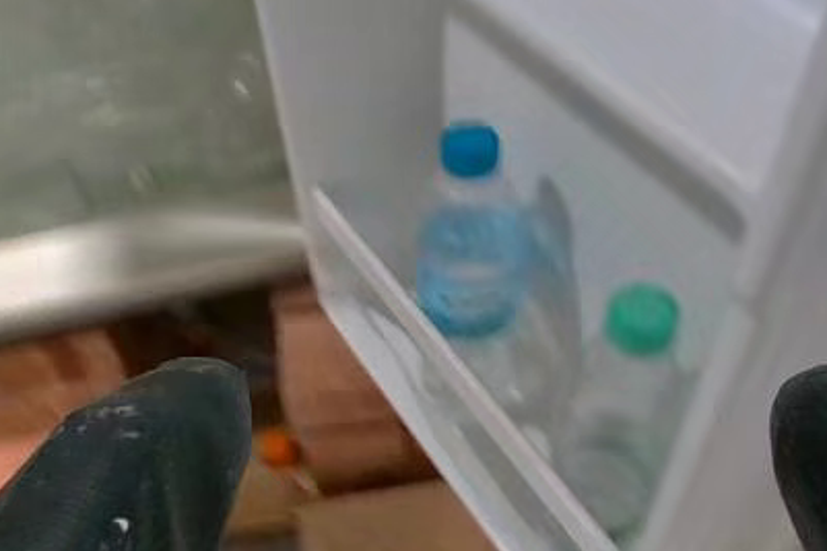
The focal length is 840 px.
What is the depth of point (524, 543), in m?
0.467
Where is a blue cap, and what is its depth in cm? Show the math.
Pixel: (471, 145)
Endpoints: (442, 150), (498, 150)
Span in the image = 498 - 442 = 56 px
Real span ≈ 2.6 cm
Distance from the camera = focal length · real span / span in the image = 840 · 2.6 / 56 = 39.0 cm
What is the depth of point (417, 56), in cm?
46.6
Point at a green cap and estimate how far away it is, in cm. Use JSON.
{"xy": [652, 310], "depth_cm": 37.9}
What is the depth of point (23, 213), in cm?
71.1
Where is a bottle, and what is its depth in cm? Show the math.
Pixel: (475, 244)
Endpoints: (418, 282), (528, 269)
Span in the image = √((528 - 418)² + (282 - 269)²) = 111 px
Real span ≈ 5.8 cm
Distance from the camera = focal length · real span / span in the image = 840 · 5.8 / 111 = 43.9 cm
